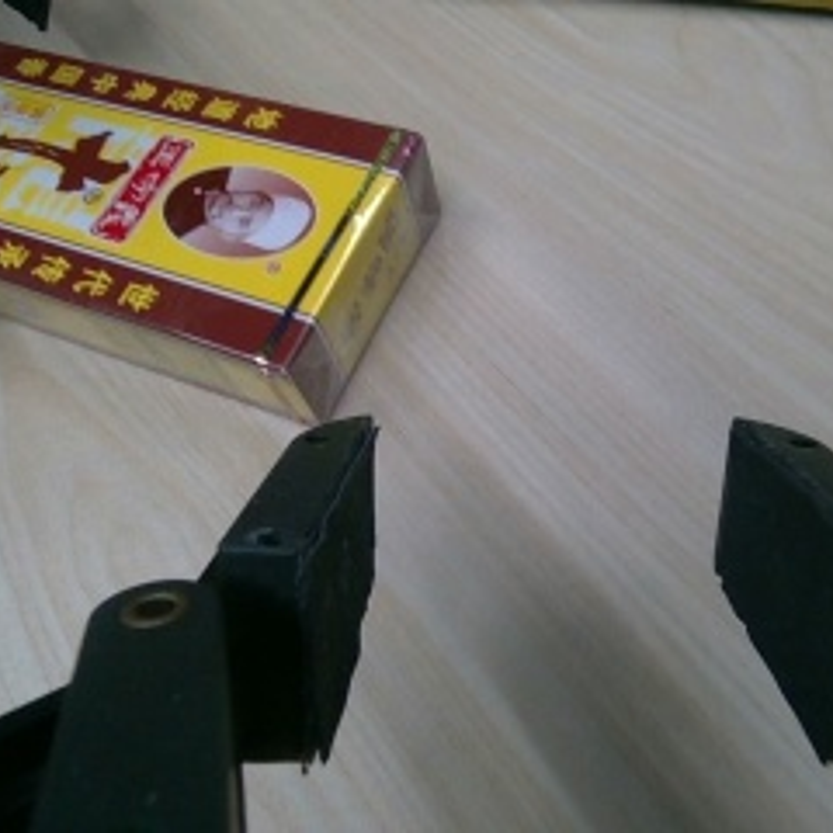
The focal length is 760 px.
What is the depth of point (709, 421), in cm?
14.4
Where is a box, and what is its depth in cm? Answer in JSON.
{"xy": [150, 209], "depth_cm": 15.2}
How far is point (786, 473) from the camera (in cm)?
8.2
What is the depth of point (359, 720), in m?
0.129
